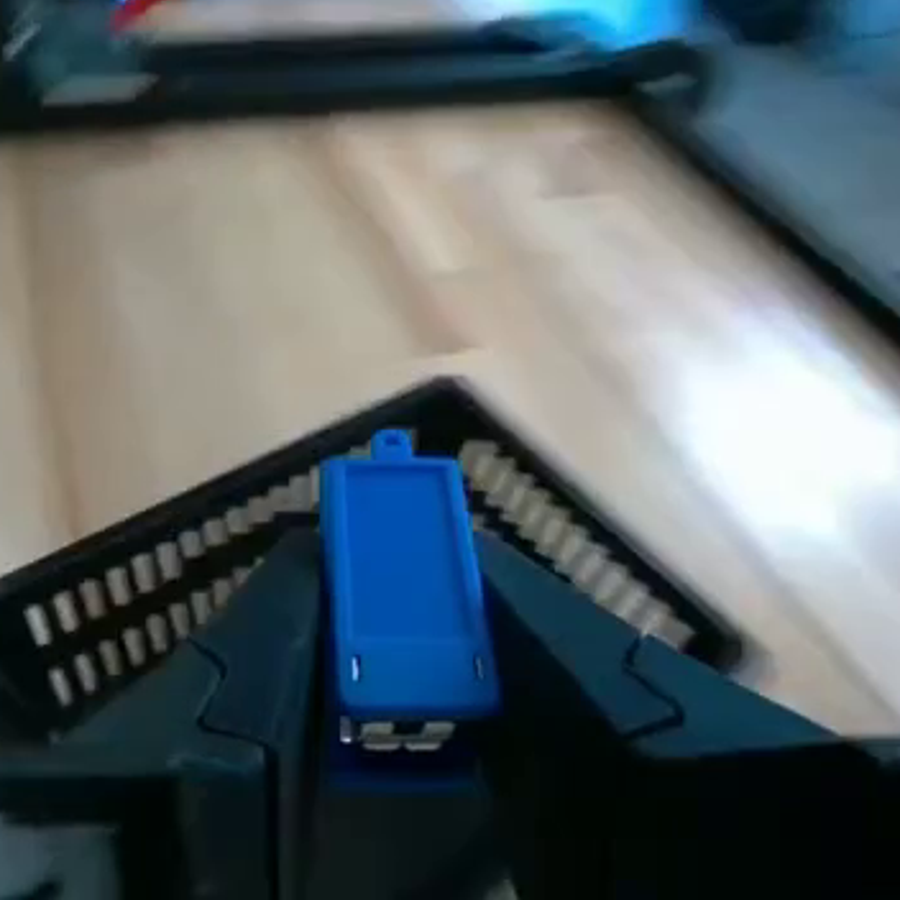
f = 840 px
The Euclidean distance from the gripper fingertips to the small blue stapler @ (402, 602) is 2.0 cm.
